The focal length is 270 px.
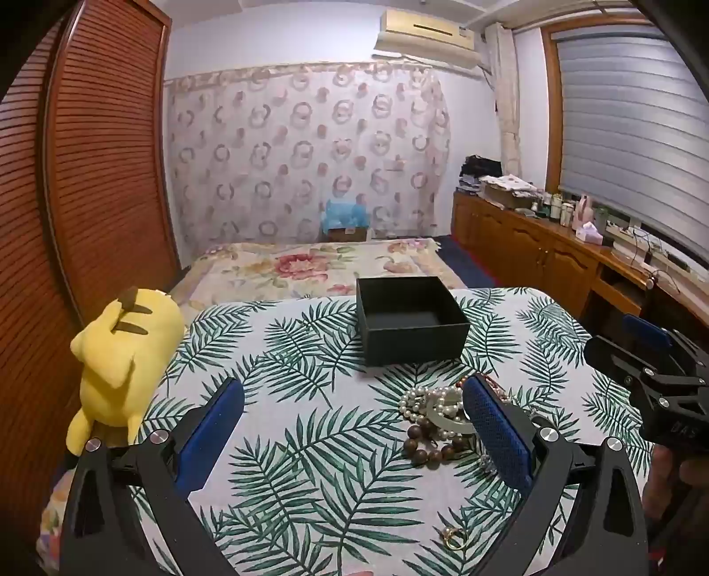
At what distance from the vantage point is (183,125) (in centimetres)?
149.6

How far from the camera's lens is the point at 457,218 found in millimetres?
2204

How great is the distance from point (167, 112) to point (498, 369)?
256.9 cm

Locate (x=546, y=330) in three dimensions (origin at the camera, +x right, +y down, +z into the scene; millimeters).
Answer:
(324, 48, 375)

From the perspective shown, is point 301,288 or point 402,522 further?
point 301,288

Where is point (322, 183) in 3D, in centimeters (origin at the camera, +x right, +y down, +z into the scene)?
(-24.8, -93.6, 200.6)

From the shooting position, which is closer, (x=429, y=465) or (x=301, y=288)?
(x=429, y=465)

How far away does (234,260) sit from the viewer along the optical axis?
1271 mm

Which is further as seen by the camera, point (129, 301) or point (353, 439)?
point (129, 301)

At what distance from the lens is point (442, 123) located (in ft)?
6.03

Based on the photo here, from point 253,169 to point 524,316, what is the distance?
206.7 centimetres

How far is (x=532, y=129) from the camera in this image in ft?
4.86

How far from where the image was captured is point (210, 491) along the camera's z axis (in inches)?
6.91

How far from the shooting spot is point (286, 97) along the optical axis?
1595 millimetres

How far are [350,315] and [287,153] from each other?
189.2 cm

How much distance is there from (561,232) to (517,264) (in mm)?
394

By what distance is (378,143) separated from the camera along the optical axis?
189.7cm

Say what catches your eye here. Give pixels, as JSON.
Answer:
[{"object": "yellow plush toy", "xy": [119, 354]}, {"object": "gold ring", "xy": [453, 538]}]
